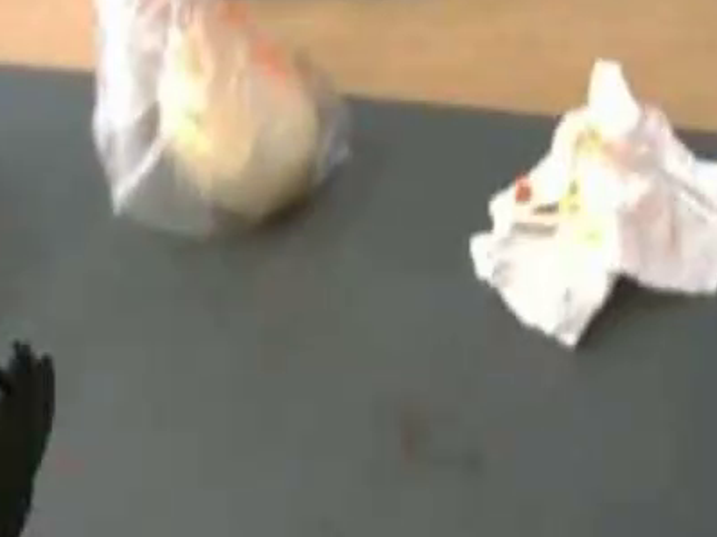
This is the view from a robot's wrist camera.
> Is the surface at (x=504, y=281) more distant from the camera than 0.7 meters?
no
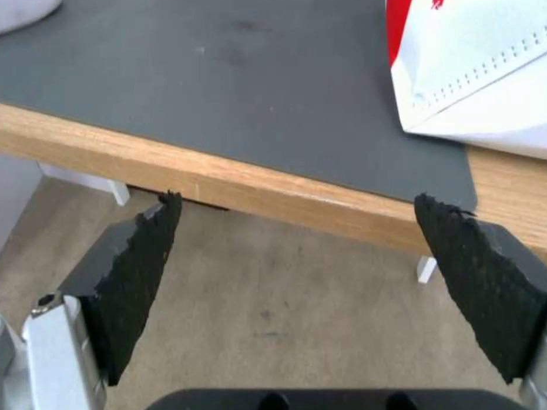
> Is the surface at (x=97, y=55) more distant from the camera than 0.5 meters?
no
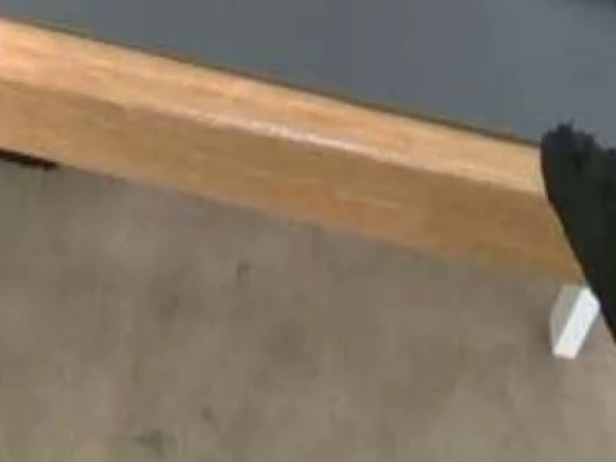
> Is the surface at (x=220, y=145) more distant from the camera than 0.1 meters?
yes
